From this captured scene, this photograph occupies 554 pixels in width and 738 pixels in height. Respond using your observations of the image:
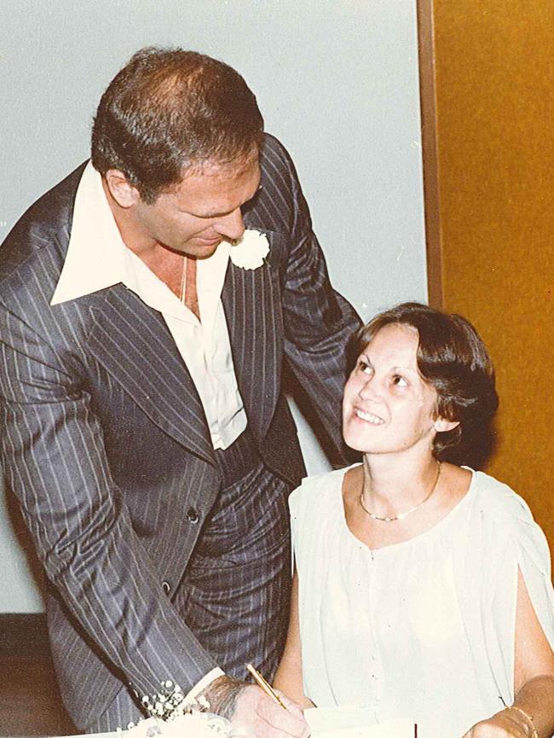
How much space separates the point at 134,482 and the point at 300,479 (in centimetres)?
49

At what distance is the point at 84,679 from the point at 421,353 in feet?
3.26

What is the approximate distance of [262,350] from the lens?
264 cm

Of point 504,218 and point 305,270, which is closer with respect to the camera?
point 305,270

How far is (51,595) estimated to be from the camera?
2.66m

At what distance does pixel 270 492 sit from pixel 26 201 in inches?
72.7

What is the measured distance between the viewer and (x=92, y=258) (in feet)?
7.62

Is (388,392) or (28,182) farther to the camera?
(28,182)

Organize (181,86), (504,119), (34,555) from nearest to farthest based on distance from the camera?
(181,86)
(504,119)
(34,555)

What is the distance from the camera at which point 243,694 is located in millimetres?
2090

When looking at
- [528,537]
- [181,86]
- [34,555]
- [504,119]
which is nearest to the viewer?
[181,86]

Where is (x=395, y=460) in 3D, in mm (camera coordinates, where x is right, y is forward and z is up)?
(253, 2594, -194)

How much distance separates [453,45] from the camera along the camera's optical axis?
12.5ft

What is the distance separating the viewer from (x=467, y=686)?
2.51m

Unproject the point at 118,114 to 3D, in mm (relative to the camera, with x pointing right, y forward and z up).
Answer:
(-283, 2172, 452)

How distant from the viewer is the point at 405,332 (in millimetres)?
2605

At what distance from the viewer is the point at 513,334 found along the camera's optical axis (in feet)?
12.8

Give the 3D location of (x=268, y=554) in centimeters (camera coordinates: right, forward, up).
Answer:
(-2, 286, -44)

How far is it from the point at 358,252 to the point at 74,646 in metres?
1.97

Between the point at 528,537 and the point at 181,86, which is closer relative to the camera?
the point at 181,86

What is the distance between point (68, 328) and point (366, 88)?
1959mm

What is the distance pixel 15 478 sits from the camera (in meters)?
2.34

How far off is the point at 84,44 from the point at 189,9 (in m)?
0.37
